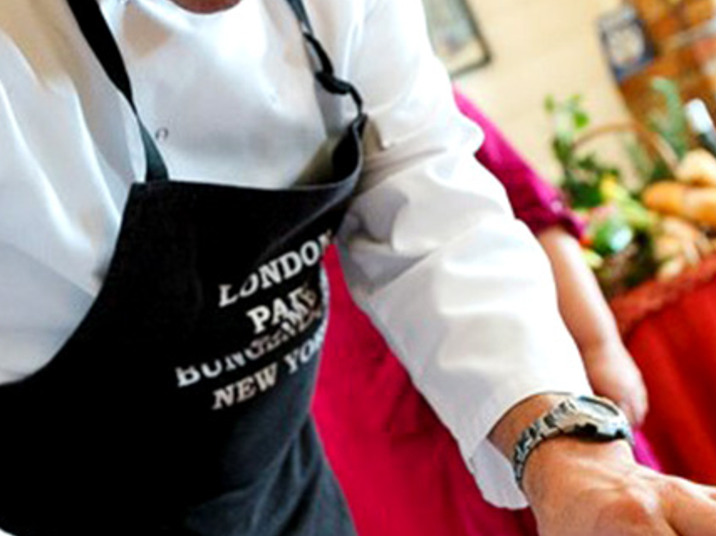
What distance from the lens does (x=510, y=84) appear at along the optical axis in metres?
5.83

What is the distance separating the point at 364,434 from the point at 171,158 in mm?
1275

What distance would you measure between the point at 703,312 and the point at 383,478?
1128 mm

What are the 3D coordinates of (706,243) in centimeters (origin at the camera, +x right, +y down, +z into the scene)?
(75, -5, 353)

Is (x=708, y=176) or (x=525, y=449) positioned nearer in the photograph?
(x=525, y=449)

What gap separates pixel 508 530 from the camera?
96.3 inches

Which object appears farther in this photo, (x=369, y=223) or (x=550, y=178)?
(x=550, y=178)

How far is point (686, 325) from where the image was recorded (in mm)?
3433

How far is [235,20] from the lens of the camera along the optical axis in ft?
4.43

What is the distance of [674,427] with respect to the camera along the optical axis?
345cm

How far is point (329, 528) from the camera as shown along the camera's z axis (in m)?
1.55

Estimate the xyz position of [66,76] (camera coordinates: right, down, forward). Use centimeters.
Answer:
(-22, -14, 124)

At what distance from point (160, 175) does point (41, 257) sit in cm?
11

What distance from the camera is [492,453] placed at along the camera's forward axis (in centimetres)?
126

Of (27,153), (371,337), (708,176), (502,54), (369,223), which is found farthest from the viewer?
(502,54)

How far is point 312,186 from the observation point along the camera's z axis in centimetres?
135

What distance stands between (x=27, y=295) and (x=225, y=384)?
180 mm

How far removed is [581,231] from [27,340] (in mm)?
1312

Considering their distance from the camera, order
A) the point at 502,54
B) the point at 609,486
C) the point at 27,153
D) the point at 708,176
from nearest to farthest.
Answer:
the point at 609,486 < the point at 27,153 < the point at 708,176 < the point at 502,54

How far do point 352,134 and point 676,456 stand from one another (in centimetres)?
225

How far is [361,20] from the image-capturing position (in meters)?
1.43

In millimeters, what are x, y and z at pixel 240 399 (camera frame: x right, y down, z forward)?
(-96, 108, 1367)
